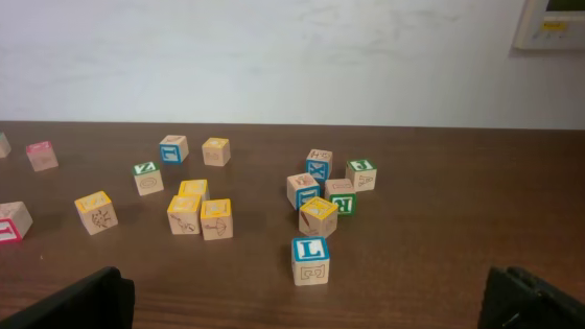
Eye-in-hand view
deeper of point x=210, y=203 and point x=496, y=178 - Point x=496, y=178
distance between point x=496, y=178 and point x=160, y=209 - 45 centimeters
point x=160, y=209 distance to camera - 41 centimeters
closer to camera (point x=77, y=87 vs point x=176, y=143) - Point x=176, y=143
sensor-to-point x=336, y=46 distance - 56 centimeters
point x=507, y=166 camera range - 50 centimeters
